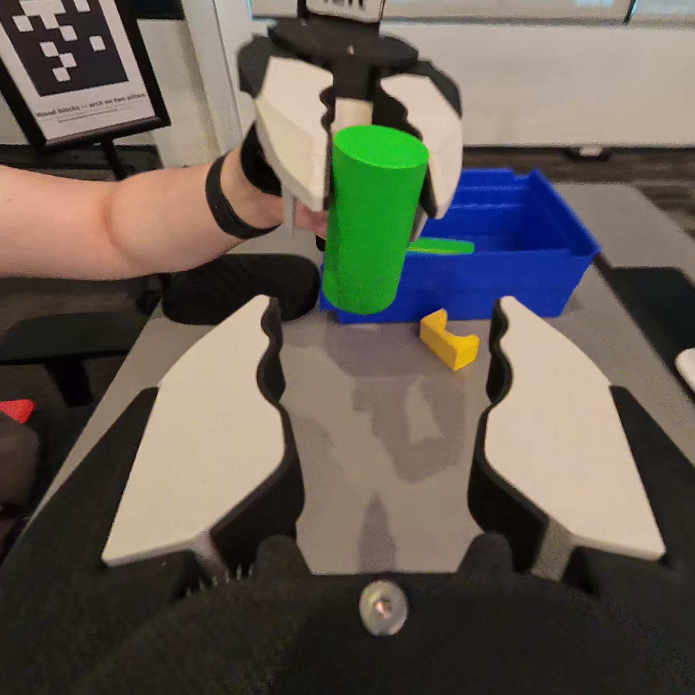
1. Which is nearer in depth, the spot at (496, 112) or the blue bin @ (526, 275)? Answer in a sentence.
Of the spot at (496, 112) and the blue bin @ (526, 275), the lower depth value goes to the blue bin @ (526, 275).
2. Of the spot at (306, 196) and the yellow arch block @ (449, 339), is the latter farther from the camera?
Yes
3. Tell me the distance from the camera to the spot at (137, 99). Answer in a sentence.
The spot at (137, 99) is at a depth of 83.8 cm.
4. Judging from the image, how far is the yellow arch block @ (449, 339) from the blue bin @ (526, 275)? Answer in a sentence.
Measured point to point, the yellow arch block @ (449, 339) and the blue bin @ (526, 275) are 10.8 cm apart.
